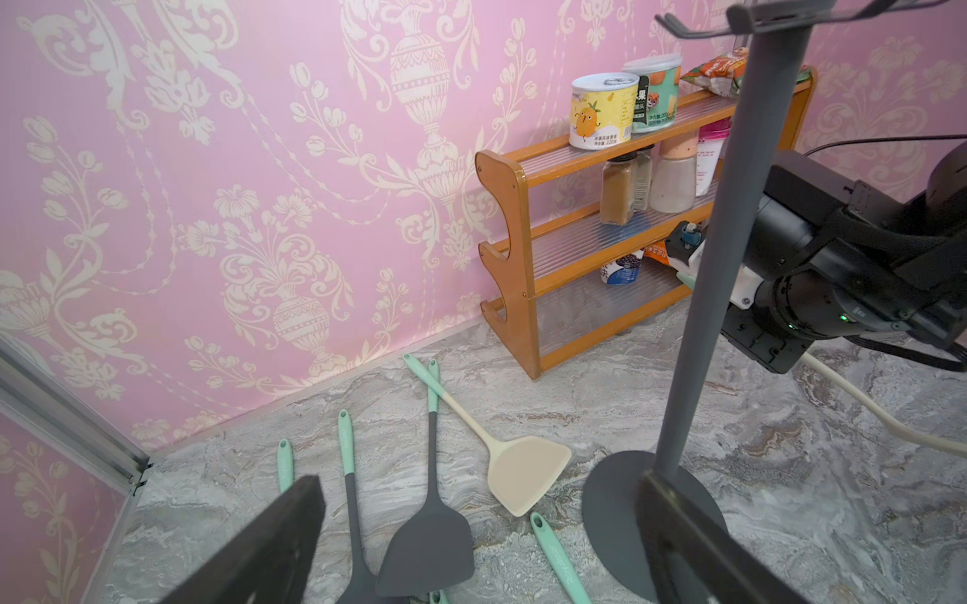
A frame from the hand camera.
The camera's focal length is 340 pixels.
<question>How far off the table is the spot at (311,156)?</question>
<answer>13.0 in</answer>
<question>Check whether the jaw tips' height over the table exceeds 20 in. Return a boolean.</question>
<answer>false</answer>
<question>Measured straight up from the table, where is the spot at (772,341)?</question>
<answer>6.4 in</answer>
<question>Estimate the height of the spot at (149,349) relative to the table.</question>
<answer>5.9 in</answer>
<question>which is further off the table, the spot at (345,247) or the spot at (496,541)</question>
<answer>the spot at (345,247)</answer>
